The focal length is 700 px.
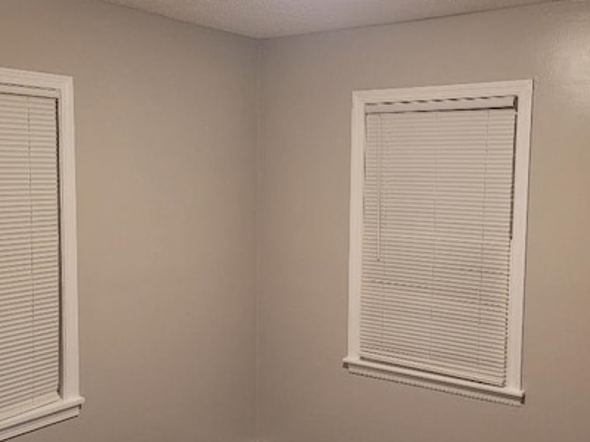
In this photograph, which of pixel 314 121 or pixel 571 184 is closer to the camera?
pixel 571 184

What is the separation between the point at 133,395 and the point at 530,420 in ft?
6.24

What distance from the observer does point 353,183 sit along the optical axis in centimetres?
370

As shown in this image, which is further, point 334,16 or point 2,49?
point 334,16

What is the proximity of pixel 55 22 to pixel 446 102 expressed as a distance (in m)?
1.79

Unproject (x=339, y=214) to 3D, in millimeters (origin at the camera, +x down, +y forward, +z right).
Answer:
(-34, 3770, 241)

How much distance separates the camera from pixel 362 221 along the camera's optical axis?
12.1 ft

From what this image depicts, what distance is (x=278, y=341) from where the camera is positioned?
4062 mm

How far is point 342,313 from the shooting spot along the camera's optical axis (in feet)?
12.5

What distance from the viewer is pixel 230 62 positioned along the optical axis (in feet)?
12.7

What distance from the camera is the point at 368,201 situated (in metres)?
3.67

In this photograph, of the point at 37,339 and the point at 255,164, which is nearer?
the point at 37,339

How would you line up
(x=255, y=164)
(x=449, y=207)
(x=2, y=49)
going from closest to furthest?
1. (x=2, y=49)
2. (x=449, y=207)
3. (x=255, y=164)

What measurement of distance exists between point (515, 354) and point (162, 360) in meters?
1.74

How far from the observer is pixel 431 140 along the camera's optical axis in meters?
3.44

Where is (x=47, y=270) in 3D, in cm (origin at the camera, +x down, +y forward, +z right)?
(21, 302, -107)

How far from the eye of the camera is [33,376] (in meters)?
2.98

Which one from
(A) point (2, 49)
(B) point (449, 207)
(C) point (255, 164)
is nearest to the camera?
(A) point (2, 49)

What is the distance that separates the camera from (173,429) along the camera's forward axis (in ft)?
12.0

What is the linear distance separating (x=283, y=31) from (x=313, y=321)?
1588 mm

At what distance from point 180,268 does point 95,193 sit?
66cm

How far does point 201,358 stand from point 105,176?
1166 mm

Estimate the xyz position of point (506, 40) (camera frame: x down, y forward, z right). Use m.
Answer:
(-0.81, 3.21, 0.95)
